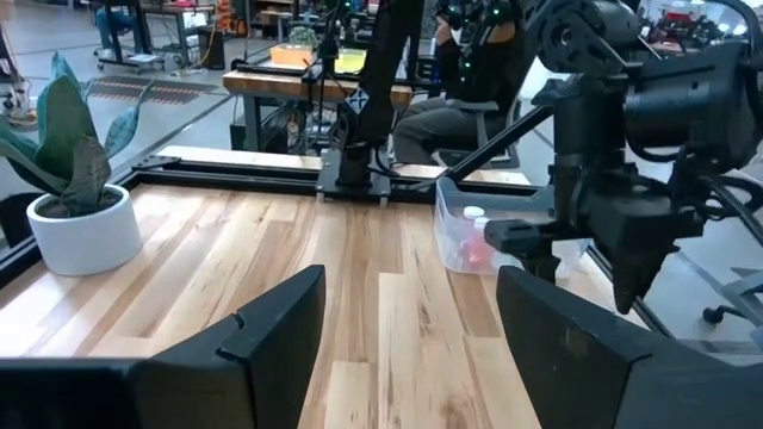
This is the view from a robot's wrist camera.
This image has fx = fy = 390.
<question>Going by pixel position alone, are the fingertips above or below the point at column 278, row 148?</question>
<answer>Below</answer>
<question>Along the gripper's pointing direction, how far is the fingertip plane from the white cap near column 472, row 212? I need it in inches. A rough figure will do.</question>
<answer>Approximately 16 inches</answer>
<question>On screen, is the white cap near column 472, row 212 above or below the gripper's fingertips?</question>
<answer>Above</answer>
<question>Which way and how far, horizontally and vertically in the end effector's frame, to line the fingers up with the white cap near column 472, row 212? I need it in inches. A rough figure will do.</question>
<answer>Right: 4 inches / down: 5 inches</answer>
